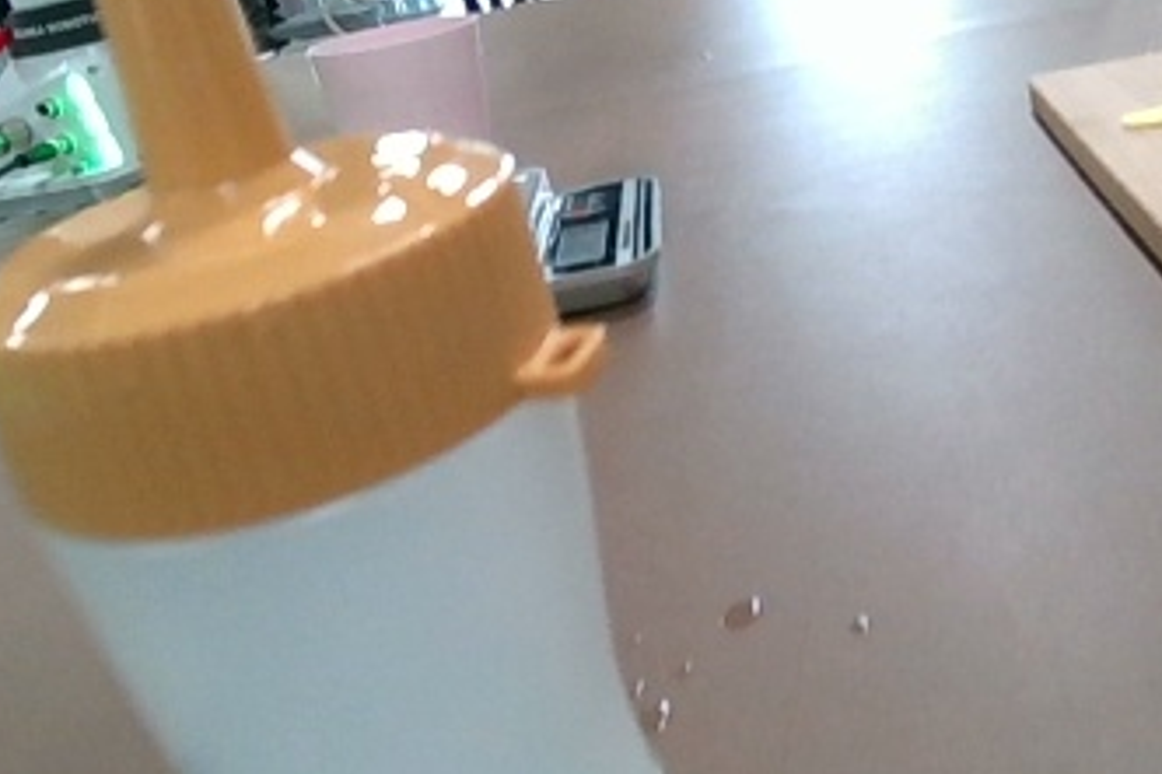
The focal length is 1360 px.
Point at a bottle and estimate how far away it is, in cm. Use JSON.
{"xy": [278, 379], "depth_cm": 10.3}
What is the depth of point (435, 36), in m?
0.56
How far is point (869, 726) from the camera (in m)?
0.29
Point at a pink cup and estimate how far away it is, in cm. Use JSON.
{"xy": [411, 75], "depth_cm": 56.5}
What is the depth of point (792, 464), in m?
0.40
